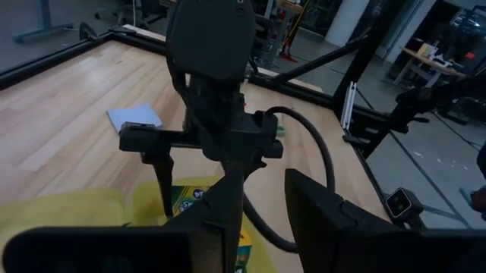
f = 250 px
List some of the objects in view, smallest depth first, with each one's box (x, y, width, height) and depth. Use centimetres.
1. yellow cloth: [0, 188, 128, 67]; 29.7 cm
2. yellow cloth: [130, 177, 146, 96]; 31.6 cm
3. wooden workbench: [0, 41, 388, 231]; 36.4 cm
4. black camera: [386, 187, 38, 36]; 43.6 cm

